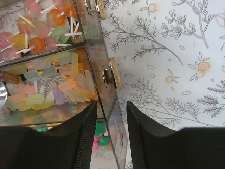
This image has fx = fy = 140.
**Question:** Which one is more in the foreground, pixel 85,121 or the cloth at 175,53?
A. pixel 85,121
B. the cloth at 175,53
**Answer:** A

**Question:** Estimate the camera's range to pixel 27,82.
A. 423 millimetres
B. 792 millimetres
C. 225 millimetres
**Answer:** C

**Question:** What distance separates pixel 163,74 from the cloth at 175,53?
A. 8 millimetres
B. 20 millimetres
C. 13 millimetres
D. 30 millimetres
**Answer:** D

**Question:** what depth is pixel 163,74 at
A. 181 millimetres
B. 357 millimetres
C. 129 millimetres
D. 254 millimetres
**Answer:** A

**Question:** What's the depth to pixel 45,96?
A. 66 millimetres
B. 122 millimetres
C. 35 millimetres
D. 227 millimetres
**Answer:** D

**Question:** How distant is pixel 45,96 from pixel 31,18?
A. 116 millimetres
B. 69 millimetres
**Answer:** A

